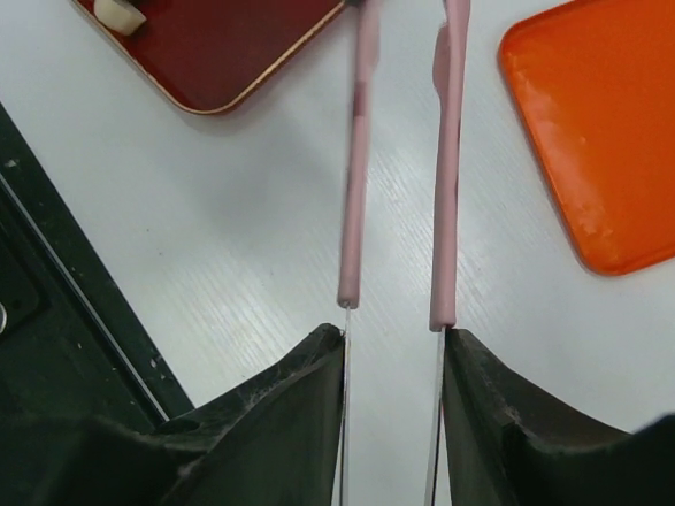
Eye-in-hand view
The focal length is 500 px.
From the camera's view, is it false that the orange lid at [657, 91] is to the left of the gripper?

Yes.

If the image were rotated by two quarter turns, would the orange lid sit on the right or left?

Left.

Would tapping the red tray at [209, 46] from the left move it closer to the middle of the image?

Yes.

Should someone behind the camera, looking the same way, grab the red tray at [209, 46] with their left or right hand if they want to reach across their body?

Right.

